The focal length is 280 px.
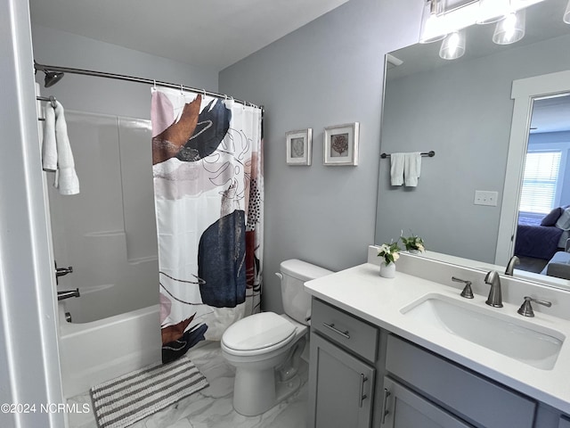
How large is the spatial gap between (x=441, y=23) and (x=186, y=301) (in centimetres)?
218

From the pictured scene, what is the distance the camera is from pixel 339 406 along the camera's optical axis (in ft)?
3.94

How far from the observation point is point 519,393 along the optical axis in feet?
2.42

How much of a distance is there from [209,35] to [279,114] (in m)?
0.75

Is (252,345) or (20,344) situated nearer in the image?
(20,344)

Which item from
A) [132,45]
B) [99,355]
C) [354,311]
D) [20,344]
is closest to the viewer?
[20,344]

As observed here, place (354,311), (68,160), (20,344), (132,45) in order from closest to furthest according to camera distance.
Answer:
(20,344) → (354,311) → (68,160) → (132,45)

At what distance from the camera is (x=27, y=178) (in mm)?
320

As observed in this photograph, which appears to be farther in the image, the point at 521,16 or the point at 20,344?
the point at 521,16

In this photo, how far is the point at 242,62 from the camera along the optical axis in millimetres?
2496

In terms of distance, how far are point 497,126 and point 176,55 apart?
2.44 meters

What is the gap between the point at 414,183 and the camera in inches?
59.4

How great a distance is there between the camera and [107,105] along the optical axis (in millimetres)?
2283

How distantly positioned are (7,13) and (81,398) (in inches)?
84.6

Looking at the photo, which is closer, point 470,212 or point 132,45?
point 470,212

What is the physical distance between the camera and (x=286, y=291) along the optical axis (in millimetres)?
1940

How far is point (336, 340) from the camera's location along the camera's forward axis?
120 cm

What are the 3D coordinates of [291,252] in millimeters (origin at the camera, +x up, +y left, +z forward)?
(-301, -52, 2189)

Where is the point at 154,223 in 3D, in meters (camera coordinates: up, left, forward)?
(-0.09, 1.25, 2.70)

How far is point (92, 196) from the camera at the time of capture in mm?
2377

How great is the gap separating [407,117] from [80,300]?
275cm

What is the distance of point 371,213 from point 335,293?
0.64 meters

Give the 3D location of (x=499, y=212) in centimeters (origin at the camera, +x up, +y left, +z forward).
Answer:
(1, -94, 123)
